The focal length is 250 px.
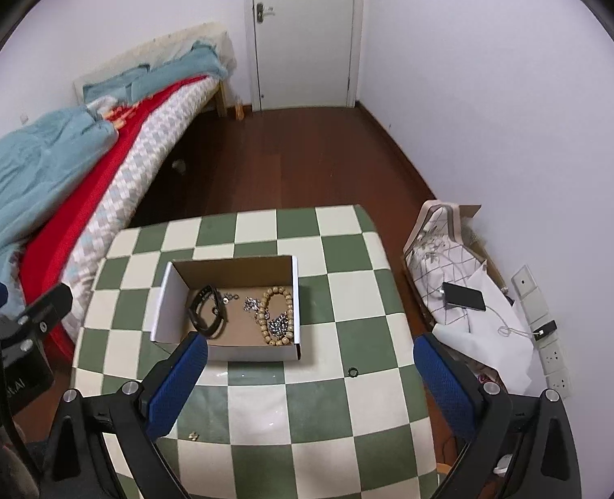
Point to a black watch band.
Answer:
(205, 316)

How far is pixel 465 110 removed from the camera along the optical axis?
0.75 m

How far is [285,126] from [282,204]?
3.058ft

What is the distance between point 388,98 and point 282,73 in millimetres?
966

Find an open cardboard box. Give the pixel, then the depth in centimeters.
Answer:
(295, 296), 28.8 centimeters

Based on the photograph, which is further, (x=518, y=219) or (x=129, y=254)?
(x=518, y=219)

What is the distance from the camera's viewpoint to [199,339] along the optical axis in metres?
0.10

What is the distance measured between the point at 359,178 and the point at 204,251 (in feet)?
3.58

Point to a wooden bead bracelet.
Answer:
(276, 316)

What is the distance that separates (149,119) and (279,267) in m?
1.04

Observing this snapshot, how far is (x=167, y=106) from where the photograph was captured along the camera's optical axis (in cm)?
96.9

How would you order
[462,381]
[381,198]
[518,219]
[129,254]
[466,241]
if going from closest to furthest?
[462,381] → [129,254] → [518,219] → [466,241] → [381,198]

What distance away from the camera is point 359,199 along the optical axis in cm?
121.5

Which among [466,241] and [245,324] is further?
[466,241]

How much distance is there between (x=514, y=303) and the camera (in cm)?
59.2

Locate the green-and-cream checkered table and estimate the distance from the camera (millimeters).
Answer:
[312, 414], 262 millimeters

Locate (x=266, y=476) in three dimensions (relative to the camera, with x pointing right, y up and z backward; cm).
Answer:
(-5.0, -27.1, -20.6)

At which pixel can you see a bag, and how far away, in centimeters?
(442, 263), 70.3 centimeters

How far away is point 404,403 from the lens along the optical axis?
26.5 centimetres

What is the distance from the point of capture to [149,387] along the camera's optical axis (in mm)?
63

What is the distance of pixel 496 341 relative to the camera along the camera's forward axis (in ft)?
1.58

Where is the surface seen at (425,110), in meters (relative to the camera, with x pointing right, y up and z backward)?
(0.606, 0.724, -1.049)

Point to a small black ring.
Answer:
[352,372]
